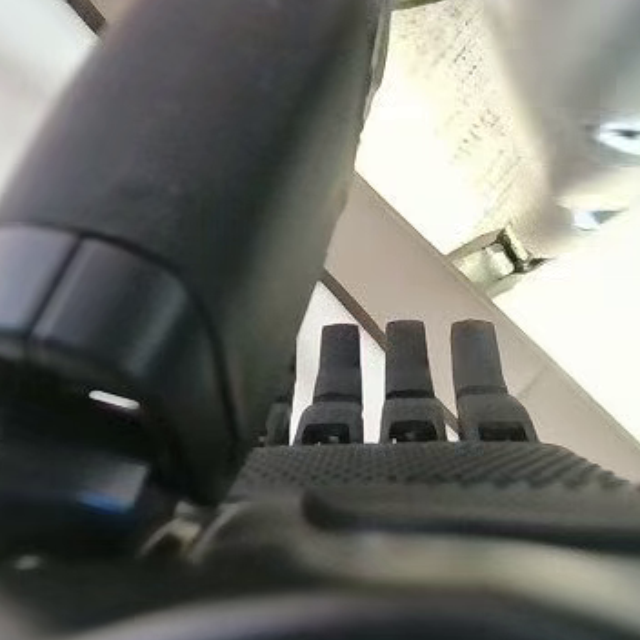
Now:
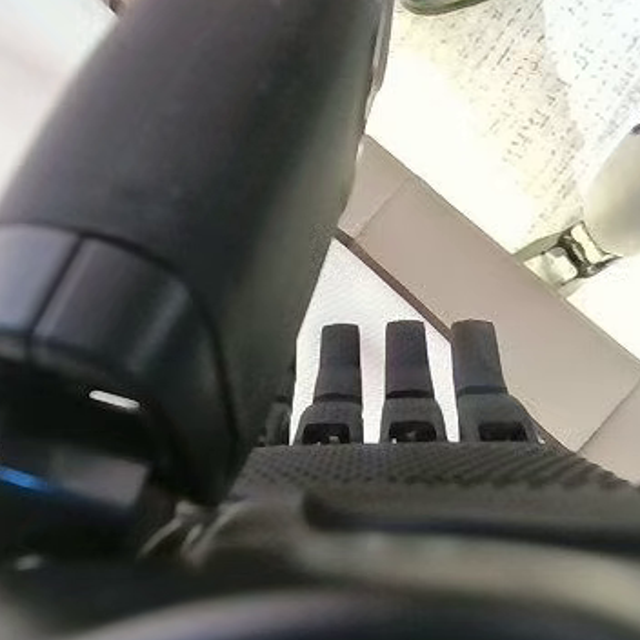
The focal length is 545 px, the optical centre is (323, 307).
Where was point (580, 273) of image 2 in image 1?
[517, 269]
